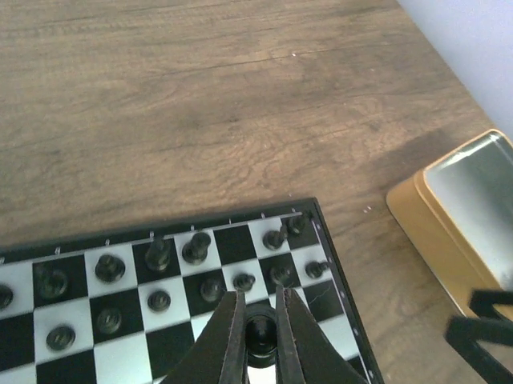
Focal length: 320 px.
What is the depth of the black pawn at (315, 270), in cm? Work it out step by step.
Physical size ≈ 2.0 cm
Edges: (305, 270), (327, 270)
Apparent size = 327 − 305 = 22 px
Distance from the camera = focal length × physical size ÷ apparent size = 320 × 2.0 ÷ 22 = 29.1 cm
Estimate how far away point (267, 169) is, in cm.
32.5
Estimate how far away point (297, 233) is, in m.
0.281
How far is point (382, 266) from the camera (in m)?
0.320
